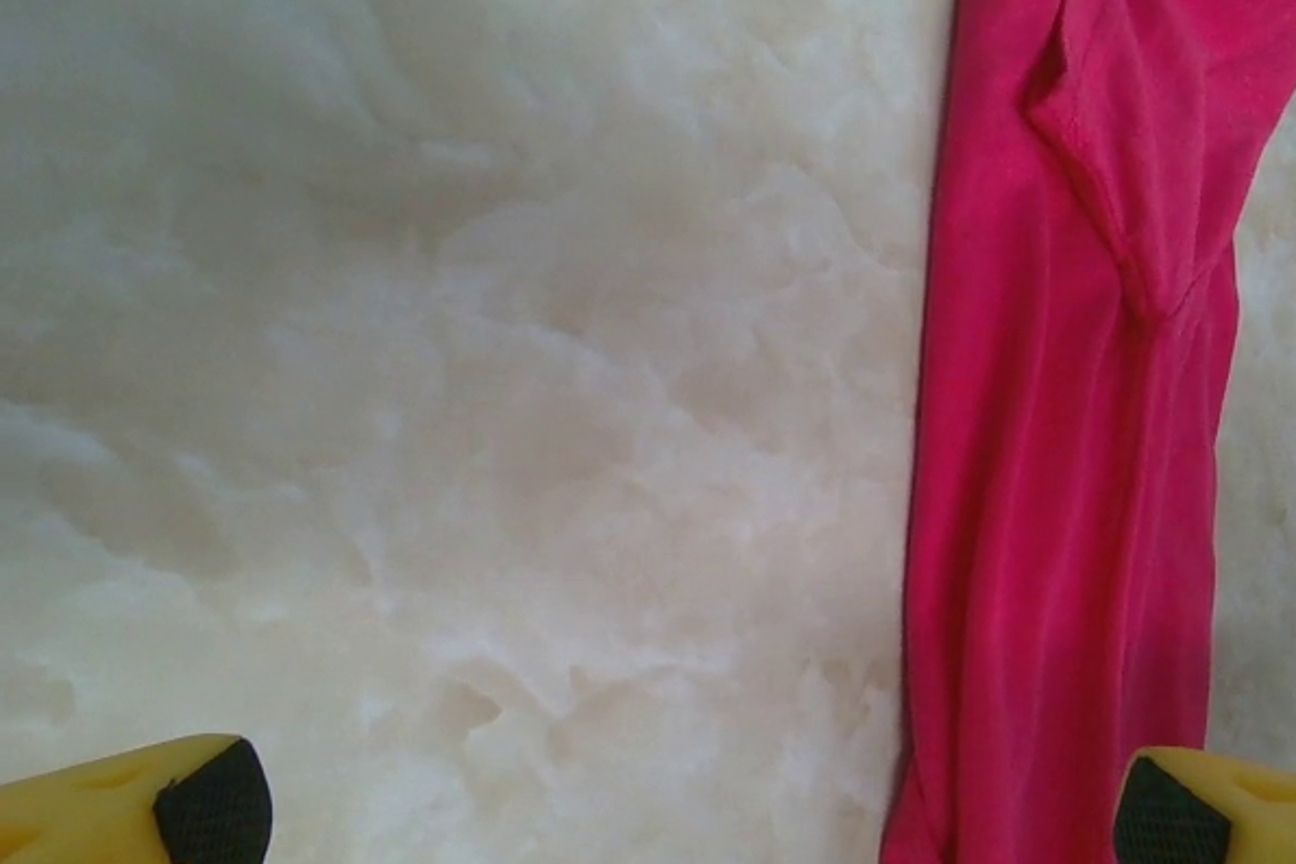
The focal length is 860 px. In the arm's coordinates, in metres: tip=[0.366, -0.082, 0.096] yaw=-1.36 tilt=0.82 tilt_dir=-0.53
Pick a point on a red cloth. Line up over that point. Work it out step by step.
Red cloth: pixel (1125, 75)
Where the gripper would land: (430, 696)
Gap right in the image ≈ 0.197 m
Gap up in the image ≈ 0.178 m
Image right, in the arm's axes = (cos(yaw), sin(yaw)) = (cos(-1.36), sin(-1.36)) = (0.209, -0.978)
Image up, in the arm's axes = (-sin(yaw), cos(yaw)) = (0.978, 0.209)
Move = gap right × image right + gap up × image up = 0.197 × (0.209, -0.978) + 0.178 × (0.978, 0.209) = (0.215, -0.155) m
Goal = tip + move = (0.366, -0.082) + (0.215, -0.155) = (0.581, -0.237) m
Length of the move = √(0.215² + (-0.155)²) = 0.265 m
Lined up before the move (within 0.02 m)? 0.265 ≥ 0.02, so no
